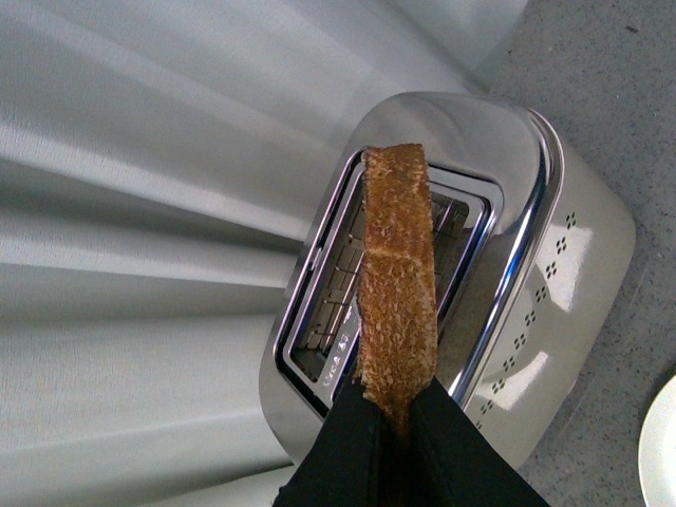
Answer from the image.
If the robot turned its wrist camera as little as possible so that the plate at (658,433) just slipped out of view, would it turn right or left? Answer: Left.
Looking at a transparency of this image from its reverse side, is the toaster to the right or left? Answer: Left.
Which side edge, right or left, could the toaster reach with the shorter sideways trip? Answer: Right.
